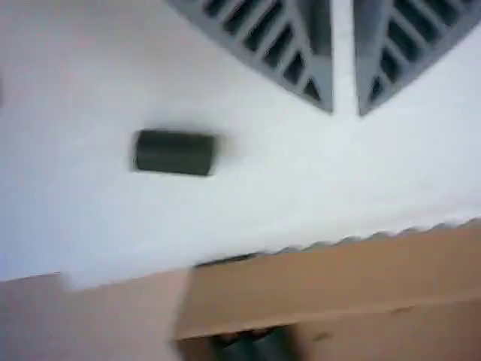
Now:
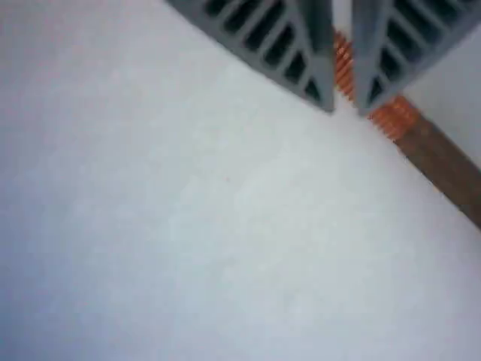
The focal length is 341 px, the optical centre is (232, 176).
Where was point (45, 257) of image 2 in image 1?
out of view
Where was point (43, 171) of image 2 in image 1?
out of view
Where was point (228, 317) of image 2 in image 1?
out of view
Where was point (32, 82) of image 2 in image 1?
out of view
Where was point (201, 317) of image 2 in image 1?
out of view
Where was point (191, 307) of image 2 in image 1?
out of view
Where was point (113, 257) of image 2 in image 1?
out of view
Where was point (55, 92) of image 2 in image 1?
out of view
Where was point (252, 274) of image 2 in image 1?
out of view
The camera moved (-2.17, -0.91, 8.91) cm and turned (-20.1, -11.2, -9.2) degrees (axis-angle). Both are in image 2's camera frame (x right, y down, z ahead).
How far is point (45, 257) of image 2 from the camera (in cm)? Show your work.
In image 1: out of view, so can't triangulate
Depth ~ 16.0 cm
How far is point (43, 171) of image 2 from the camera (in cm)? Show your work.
In image 1: out of view, so can't triangulate
Depth ~ 17.3 cm
